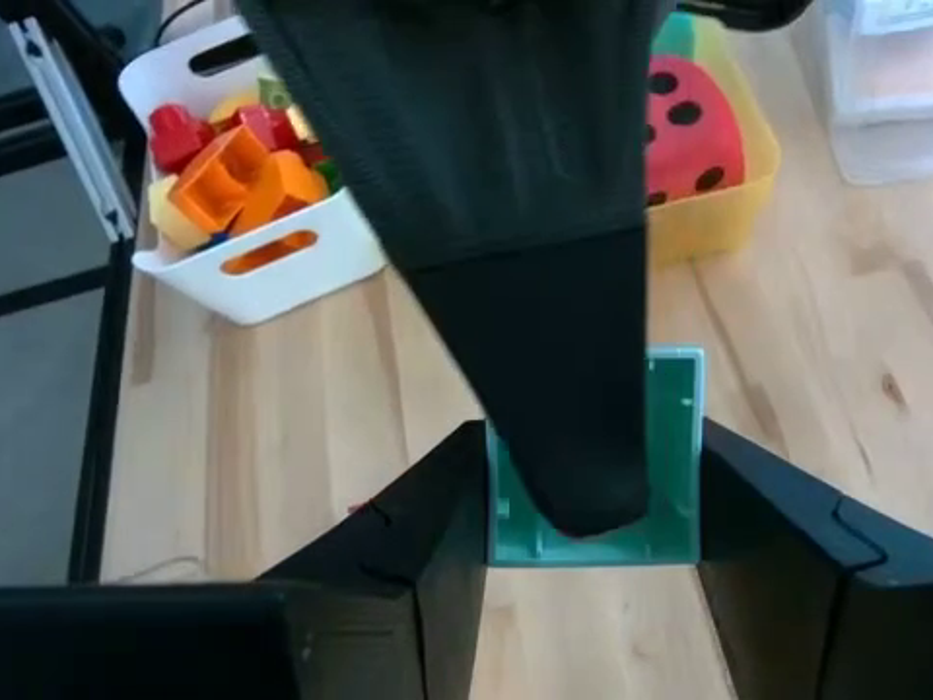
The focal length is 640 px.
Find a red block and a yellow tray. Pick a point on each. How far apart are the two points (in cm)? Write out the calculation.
Red block: at (692, 148), depth ~ 31.8 cm
Yellow tray: at (702, 224), depth ~ 34.5 cm
Gap in the image plane ~ 3.5 cm
Depth gap = 34.5 - 31.8 = 2.7 cm
Total distance = sqrt(gap in the image plane**2 + depth gap**2) = sqrt(3.5**2 + 2.7**2) = 4.4 cm
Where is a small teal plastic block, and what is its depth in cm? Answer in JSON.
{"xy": [659, 541], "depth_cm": 9.4}
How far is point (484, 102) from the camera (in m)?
0.06
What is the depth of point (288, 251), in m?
0.37
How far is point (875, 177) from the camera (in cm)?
38.2
